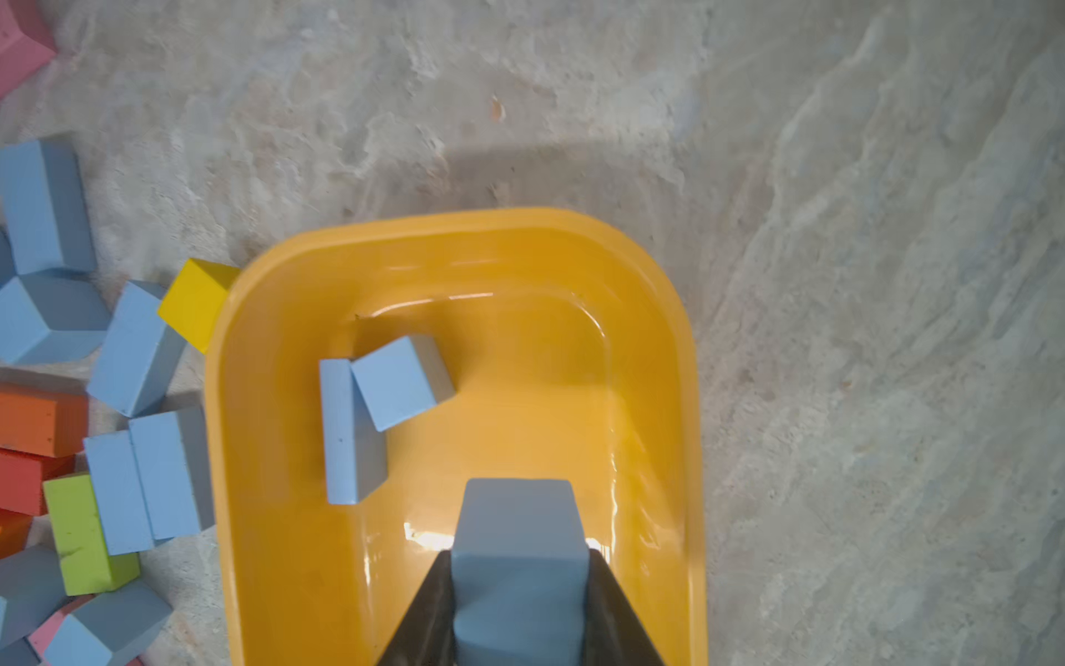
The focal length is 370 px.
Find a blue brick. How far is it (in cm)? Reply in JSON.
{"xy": [168, 435], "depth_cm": 19.4}
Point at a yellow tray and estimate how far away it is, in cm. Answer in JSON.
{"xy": [549, 308], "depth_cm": 17.8}
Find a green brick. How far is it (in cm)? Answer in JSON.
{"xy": [97, 572], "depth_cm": 20.3}
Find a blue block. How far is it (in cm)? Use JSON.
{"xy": [142, 350], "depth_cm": 19.2}
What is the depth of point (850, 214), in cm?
16.5
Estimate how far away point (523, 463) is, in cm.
18.2
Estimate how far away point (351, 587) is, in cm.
18.9
